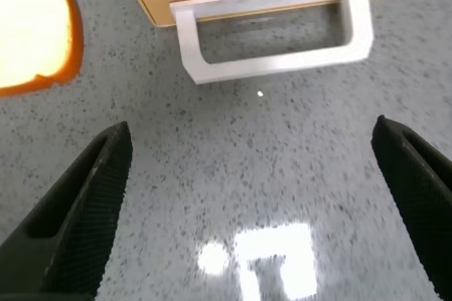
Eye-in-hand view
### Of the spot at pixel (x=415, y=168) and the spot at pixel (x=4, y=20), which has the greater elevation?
The spot at pixel (x=415, y=168).

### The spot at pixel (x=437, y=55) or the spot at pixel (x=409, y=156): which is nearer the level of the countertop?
The spot at pixel (x=437, y=55).

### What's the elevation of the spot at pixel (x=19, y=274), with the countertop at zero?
22.1 centimeters.

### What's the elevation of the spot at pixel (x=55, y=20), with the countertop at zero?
2.0 centimeters.

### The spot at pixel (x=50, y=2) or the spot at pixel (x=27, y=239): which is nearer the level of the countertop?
The spot at pixel (x=50, y=2).

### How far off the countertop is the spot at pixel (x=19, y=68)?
2.0 centimeters.

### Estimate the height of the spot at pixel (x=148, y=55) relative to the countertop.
0.0 centimeters.

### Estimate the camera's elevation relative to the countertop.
28.6 centimeters.

